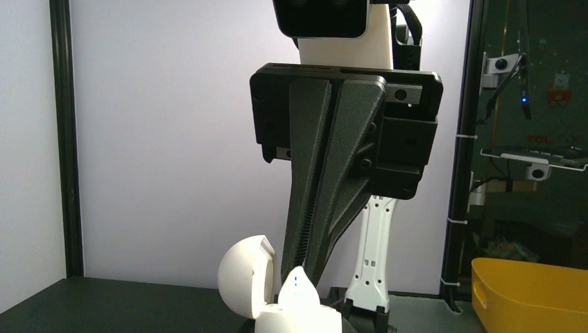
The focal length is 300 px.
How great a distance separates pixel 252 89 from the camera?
16.6 cm

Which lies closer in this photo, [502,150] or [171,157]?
[502,150]

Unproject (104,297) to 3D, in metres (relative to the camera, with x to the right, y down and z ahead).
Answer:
(-0.461, 0.309, 0.716)

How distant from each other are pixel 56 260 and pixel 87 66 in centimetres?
50.8

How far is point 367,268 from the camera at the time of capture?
460 mm

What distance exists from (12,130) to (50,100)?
0.126 metres

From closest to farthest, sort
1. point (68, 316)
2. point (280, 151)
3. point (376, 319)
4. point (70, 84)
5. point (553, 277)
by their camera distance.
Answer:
point (280, 151) → point (376, 319) → point (68, 316) → point (553, 277) → point (70, 84)

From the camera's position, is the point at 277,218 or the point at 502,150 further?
the point at 277,218

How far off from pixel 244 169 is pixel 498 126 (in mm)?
608

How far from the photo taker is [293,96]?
141mm

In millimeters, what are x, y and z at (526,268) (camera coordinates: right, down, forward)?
(545, 237, 707)

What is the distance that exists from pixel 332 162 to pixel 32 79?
2.871 feet

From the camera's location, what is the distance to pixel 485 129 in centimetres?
68.7

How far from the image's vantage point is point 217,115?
75.6cm

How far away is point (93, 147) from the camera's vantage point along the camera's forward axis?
0.793 metres

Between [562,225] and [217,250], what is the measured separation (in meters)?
0.981

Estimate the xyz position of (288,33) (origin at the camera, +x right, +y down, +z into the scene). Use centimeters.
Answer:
(-0.4, -6.4, 14.2)

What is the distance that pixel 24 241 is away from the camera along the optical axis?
0.692 m

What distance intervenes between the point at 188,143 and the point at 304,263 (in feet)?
2.327

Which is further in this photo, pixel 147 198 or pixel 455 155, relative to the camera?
pixel 147 198

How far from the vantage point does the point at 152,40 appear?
2.446 feet

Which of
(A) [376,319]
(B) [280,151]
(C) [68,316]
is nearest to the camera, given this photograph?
(B) [280,151]

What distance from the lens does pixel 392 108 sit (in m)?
0.160
